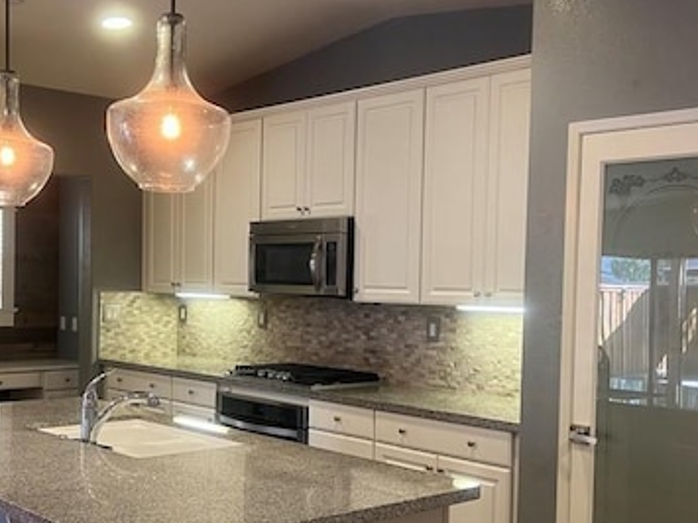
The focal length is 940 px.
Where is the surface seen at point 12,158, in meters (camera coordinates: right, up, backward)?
(-1.13, 0.35, -3.07)

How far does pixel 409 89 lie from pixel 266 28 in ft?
3.01

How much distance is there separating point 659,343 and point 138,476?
6.41ft

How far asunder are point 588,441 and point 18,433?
2070mm

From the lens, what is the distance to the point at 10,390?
562 centimetres

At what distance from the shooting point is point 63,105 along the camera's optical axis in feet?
19.2

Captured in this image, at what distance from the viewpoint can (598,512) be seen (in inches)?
140

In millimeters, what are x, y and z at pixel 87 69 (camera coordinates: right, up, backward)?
(-1546, 1136, -5452)

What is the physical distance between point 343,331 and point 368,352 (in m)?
0.23

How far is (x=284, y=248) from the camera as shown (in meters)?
5.09

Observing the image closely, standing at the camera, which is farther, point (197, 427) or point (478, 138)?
point (478, 138)

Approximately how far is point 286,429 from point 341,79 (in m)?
2.01

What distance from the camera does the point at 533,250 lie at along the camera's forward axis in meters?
3.74

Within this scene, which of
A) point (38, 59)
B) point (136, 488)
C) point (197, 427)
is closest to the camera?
point (136, 488)

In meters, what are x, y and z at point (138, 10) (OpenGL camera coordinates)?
(-1.01, 1.21, -4.48)

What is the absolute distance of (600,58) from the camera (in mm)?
3588

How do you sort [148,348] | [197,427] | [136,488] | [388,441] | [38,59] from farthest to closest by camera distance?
[148,348] > [38,59] > [388,441] > [197,427] > [136,488]

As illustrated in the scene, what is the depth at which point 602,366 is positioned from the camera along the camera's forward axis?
140 inches

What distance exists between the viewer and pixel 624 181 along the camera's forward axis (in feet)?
11.6

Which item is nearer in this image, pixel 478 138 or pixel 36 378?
pixel 478 138

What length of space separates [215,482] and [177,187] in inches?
32.9

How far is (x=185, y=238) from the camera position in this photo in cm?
584

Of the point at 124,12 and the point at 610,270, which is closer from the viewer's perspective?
the point at 610,270
